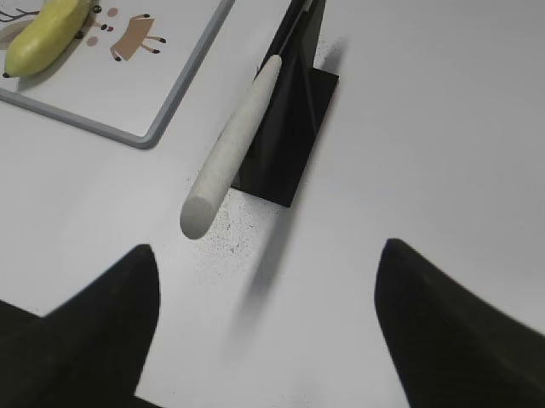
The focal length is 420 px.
Prompt: how far forward along the gripper's axis is the cutting board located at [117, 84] relative to the finger tips
Response: 0.330 m

Prompt: Determine the left-right offset of the cutting board from the fingertips.
Response: 0.146 m left

